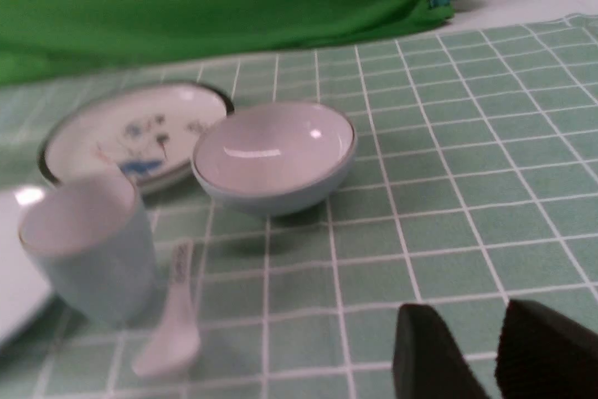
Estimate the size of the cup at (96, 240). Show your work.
Real span ≈ 9.6 cm
Edges: (57, 188), (145, 304)
Span in the image = √((145 − 57)² + (304 − 188)²) = 146 px
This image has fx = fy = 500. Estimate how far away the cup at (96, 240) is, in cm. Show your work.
Depth = focal length × real span / span in the image = 500 × 9.6 / 146 = 32.9 cm
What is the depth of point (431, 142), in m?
0.437
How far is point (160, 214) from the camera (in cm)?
43.1
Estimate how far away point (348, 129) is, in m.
0.389
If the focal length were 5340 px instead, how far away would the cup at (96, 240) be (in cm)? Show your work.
Depth = focal length × real span / span in the image = 5340 × 9.6 / 146 = 351.1 cm
